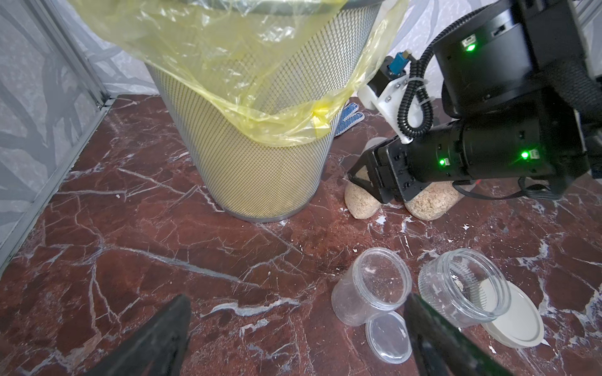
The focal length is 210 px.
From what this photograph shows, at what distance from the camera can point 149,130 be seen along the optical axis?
0.450m

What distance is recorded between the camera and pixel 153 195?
36.0 cm

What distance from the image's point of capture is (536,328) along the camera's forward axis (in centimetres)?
27.9

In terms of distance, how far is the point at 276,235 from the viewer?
0.340 m

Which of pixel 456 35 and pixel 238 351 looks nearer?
pixel 456 35

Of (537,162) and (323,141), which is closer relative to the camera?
(537,162)

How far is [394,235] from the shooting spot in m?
0.360

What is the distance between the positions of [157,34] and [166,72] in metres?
0.022

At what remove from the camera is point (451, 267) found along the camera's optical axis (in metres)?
0.312

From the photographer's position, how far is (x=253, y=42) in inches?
4.98

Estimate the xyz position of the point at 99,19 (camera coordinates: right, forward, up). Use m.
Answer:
(-0.124, 0.130, 0.097)

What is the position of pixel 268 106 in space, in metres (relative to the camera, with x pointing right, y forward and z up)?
(-0.026, 0.173, 0.062)

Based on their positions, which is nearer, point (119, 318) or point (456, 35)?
point (456, 35)

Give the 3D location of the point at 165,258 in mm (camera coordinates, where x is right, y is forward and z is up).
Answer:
(-194, 304, -96)

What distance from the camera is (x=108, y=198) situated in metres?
0.350

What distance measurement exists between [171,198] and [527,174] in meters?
0.443

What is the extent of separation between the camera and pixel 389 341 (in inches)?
10.27

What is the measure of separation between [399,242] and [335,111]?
255 mm

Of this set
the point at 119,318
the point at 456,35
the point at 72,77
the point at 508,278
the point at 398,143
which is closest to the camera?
the point at 456,35

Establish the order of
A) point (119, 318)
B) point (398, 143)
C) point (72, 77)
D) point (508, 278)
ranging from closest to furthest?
point (398, 143), point (119, 318), point (508, 278), point (72, 77)

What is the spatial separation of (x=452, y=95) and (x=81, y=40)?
0.692 meters

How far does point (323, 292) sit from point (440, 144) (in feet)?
0.741

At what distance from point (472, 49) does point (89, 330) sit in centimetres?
45.6
